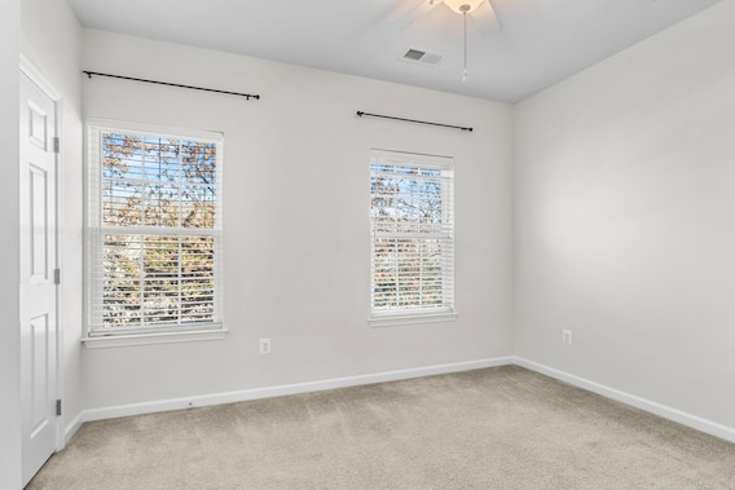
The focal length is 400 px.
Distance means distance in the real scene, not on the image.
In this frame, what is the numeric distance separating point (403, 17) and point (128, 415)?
347cm

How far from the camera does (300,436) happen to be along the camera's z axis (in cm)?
262

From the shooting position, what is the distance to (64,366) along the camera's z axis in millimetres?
2509

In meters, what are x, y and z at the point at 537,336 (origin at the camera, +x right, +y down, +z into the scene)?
(1.75, 0.95, 4.10)

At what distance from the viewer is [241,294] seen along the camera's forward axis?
3270 millimetres

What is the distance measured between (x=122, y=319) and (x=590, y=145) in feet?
13.5

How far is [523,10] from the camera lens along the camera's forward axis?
2.74m

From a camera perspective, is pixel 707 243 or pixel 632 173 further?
pixel 632 173

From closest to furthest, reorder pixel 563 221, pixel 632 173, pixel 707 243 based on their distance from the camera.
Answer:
1. pixel 707 243
2. pixel 632 173
3. pixel 563 221

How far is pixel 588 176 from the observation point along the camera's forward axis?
3590 mm

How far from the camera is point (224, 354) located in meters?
3.22

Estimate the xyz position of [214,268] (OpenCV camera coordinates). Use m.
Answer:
(-1.24, 0.19, 3.21)

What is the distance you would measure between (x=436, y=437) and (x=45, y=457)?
2.36m

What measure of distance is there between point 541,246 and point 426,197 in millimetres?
1270

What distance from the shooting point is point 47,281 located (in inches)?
92.5

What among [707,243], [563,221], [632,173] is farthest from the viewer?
[563,221]

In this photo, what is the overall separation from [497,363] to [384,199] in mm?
2160

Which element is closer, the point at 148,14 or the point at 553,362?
the point at 148,14

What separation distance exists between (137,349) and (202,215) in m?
1.13

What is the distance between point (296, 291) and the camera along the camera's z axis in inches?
136

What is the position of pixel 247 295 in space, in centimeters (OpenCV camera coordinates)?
(-99, 42, 329)

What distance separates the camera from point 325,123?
360cm

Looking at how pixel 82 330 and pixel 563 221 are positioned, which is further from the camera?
pixel 563 221
